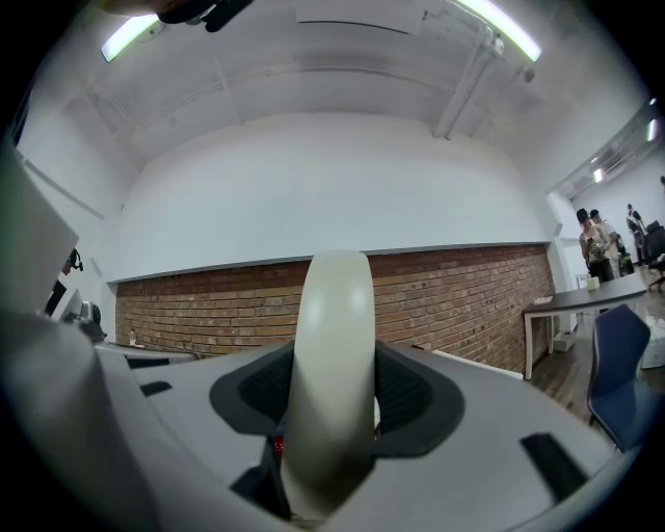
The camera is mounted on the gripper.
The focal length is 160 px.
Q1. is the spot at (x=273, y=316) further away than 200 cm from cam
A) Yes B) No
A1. B)

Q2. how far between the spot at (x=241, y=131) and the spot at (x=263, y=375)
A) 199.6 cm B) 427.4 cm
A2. A)

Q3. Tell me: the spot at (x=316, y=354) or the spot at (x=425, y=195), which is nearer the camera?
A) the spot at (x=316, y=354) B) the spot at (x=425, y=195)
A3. A)

